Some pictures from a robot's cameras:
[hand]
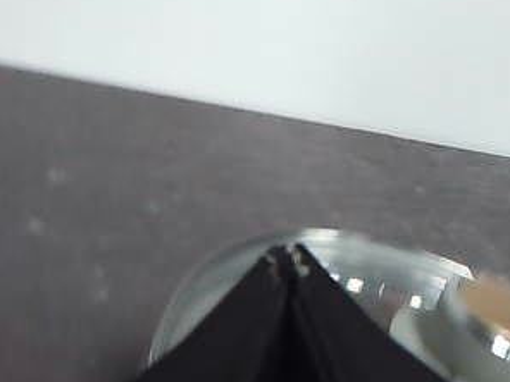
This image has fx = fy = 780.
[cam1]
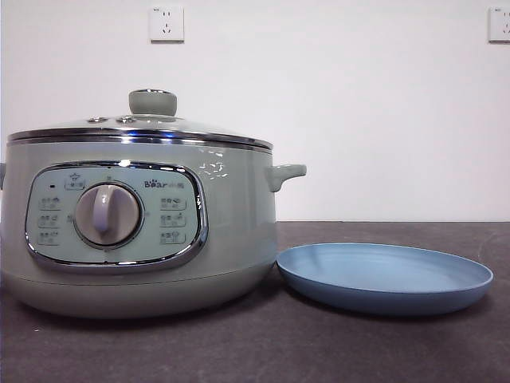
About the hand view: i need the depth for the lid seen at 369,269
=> 15.9 inches
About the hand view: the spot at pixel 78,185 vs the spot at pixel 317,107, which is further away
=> the spot at pixel 317,107
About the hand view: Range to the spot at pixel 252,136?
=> 32.0 inches
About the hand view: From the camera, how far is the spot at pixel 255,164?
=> 30.1 inches
